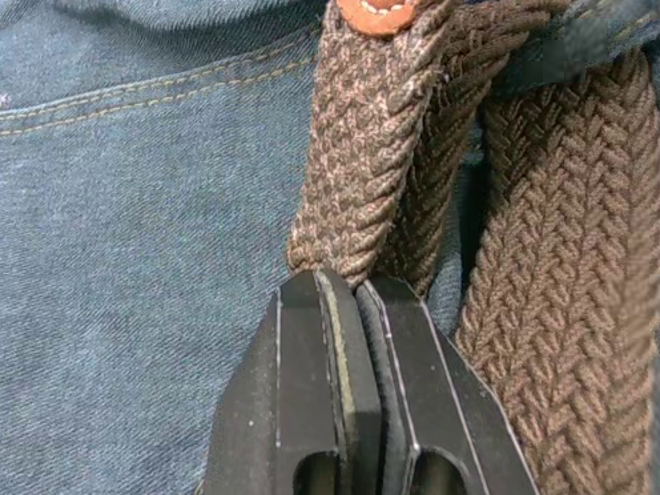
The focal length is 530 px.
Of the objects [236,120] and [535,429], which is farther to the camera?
[236,120]

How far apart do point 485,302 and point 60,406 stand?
0.11m

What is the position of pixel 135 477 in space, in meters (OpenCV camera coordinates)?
(-0.044, 0.051, 0.115)

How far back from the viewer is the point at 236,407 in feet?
0.21

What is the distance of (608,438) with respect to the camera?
8.0 cm

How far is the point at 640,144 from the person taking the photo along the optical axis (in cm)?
9.5

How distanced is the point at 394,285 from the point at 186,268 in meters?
0.07

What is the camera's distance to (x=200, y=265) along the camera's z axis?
0.13 metres

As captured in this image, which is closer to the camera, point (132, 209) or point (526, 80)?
point (526, 80)

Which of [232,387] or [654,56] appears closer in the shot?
[232,387]

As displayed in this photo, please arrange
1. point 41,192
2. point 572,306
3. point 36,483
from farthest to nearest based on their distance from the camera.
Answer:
1. point 41,192
2. point 36,483
3. point 572,306

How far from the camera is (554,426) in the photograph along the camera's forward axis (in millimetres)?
82

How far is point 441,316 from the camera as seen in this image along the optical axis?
0.10 metres

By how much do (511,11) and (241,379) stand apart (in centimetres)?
7.6

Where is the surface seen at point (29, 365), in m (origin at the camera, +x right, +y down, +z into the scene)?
(-0.081, 0.032, 0.138)

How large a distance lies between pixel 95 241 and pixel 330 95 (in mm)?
86

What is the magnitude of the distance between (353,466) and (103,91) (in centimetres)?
14.5

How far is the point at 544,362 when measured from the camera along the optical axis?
8.7 cm

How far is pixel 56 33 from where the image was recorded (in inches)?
6.96

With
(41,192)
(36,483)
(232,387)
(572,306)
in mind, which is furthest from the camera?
(41,192)

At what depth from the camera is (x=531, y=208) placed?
0.10 meters

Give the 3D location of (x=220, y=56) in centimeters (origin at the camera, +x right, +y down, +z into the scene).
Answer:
(-3.1, -5.4, 14.9)

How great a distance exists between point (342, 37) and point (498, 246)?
4.7 centimetres
